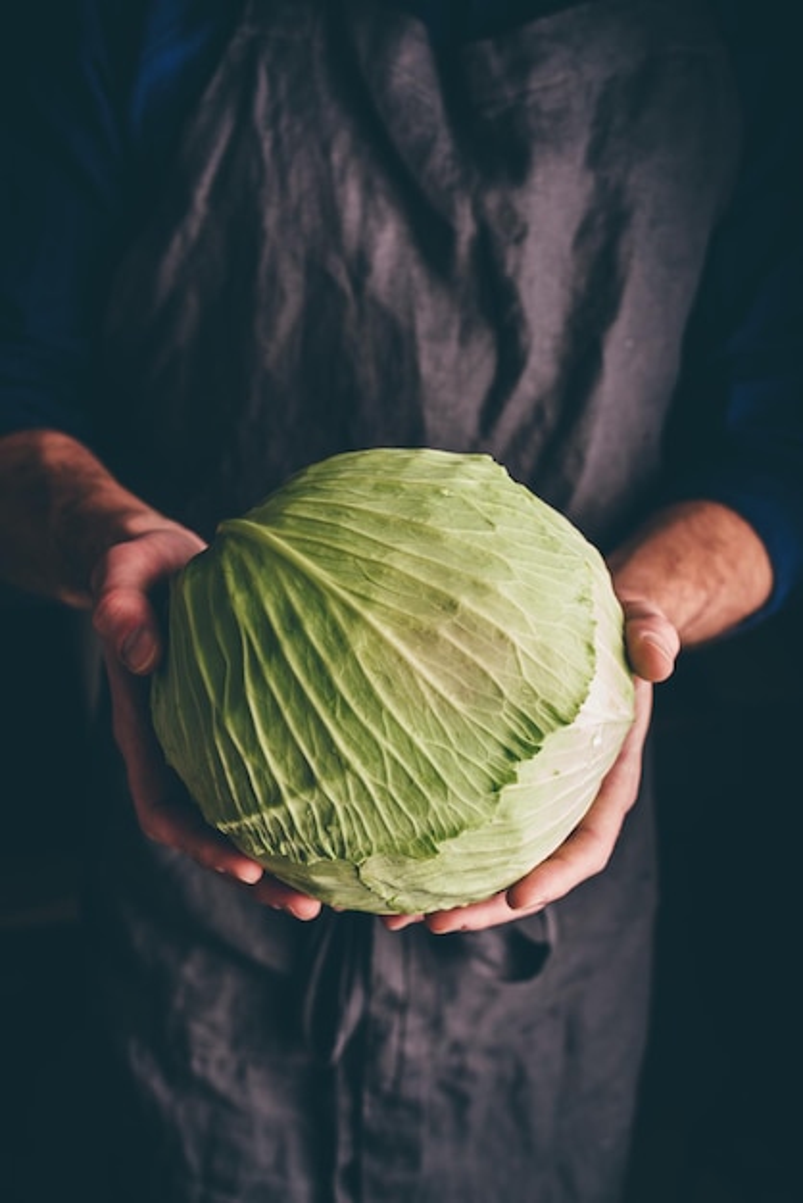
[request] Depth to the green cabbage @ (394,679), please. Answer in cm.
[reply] 63.2
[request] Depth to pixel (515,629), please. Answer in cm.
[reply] 63.6
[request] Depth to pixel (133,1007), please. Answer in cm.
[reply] 88.0
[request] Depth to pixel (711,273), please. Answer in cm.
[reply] 84.1
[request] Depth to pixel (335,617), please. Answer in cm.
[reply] 64.2
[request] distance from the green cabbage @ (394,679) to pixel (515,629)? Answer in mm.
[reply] 54
